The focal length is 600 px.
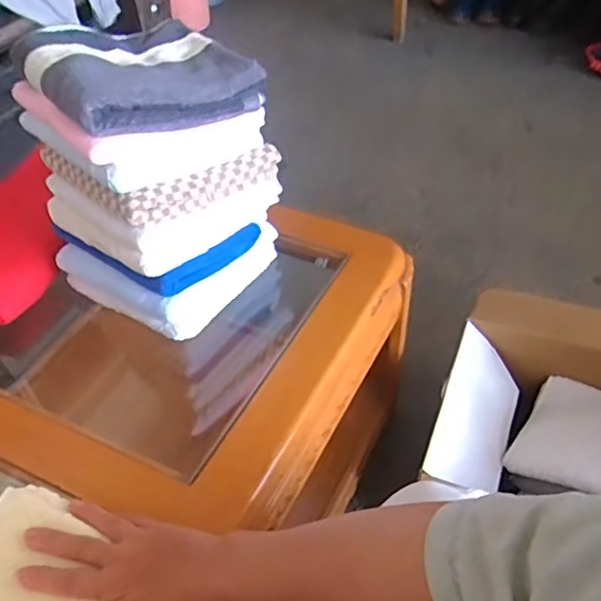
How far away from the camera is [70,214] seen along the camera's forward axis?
0.66 metres

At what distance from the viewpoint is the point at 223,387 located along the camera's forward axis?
79.7 cm

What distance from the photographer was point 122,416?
3.112 feet

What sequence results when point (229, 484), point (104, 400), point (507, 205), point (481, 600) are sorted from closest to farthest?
point (481, 600)
point (229, 484)
point (104, 400)
point (507, 205)

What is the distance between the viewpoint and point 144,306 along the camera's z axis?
0.64 meters

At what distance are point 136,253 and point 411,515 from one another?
1.198 feet

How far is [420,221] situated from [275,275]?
69.2cm

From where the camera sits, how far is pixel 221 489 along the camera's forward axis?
529mm

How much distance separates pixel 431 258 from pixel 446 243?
0.05 metres

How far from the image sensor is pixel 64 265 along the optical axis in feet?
2.32

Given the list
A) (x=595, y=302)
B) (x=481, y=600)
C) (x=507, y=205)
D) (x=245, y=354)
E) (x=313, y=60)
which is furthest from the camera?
(x=313, y=60)

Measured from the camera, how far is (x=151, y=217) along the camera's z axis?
579 mm

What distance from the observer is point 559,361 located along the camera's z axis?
873 mm

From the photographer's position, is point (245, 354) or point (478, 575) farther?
point (245, 354)

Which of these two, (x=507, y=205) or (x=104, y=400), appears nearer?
(x=104, y=400)

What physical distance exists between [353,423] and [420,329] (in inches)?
13.93

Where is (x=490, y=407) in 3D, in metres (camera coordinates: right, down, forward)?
(0.264, 0.148, 0.815)

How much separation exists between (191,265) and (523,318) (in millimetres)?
521

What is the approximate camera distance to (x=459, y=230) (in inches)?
53.82

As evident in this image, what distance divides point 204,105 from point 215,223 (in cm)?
12.1

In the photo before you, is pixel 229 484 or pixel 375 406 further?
pixel 375 406

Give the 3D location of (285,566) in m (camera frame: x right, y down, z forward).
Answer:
(-0.010, 0.170, 0.373)

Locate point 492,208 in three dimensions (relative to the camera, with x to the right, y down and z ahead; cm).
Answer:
(45.4, -21.7, 142.6)
